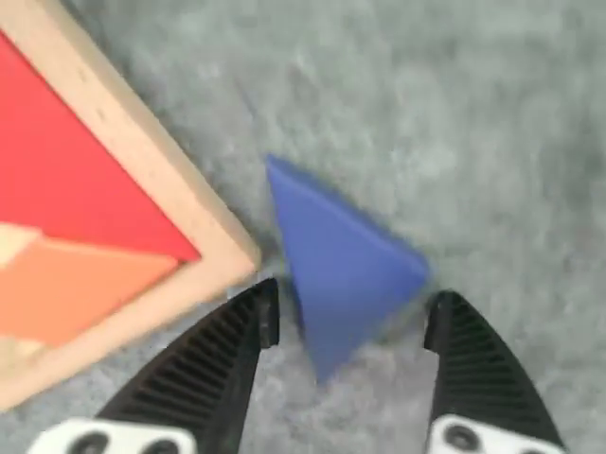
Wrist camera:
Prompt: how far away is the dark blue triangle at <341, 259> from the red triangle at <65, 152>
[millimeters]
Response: roughly 73 millimeters

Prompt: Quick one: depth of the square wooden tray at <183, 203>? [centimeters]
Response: roughly 11 centimeters

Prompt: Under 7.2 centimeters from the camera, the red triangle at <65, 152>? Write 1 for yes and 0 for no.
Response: 0

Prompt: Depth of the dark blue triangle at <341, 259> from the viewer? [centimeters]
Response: roughly 12 centimeters

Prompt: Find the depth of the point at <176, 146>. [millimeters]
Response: roughly 108 millimeters

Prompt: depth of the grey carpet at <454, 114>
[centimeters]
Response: roughly 10 centimeters

